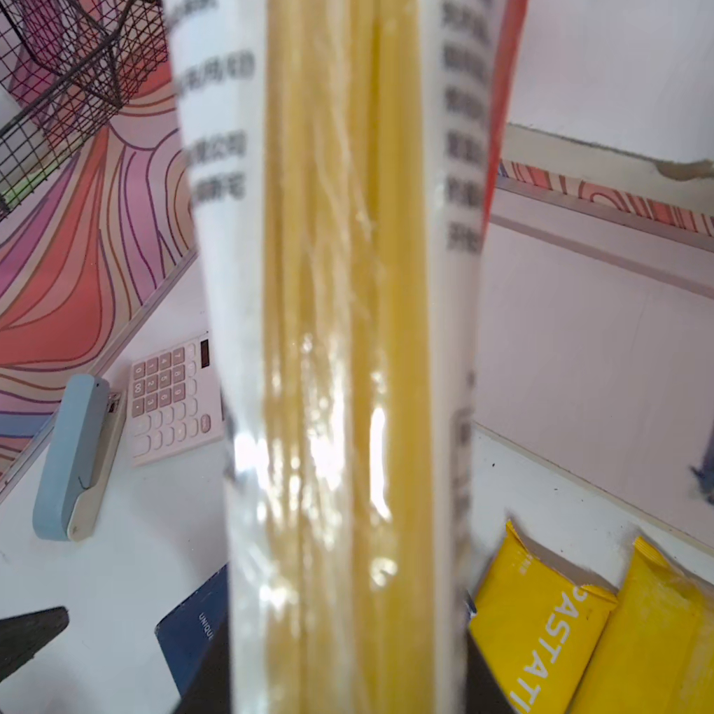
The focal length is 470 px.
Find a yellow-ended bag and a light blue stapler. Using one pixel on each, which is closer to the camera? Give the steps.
Yellow-ended bag: pixel (669, 667), depth ≈ 6.2 cm
Light blue stapler: pixel (90, 416), depth ≈ 48.6 cm
Compare the depths: 6.2 < 48.6
Closer to the camera: yellow-ended bag
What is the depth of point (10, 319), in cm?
52.4
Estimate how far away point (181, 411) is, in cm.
50.2
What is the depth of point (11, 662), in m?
0.212
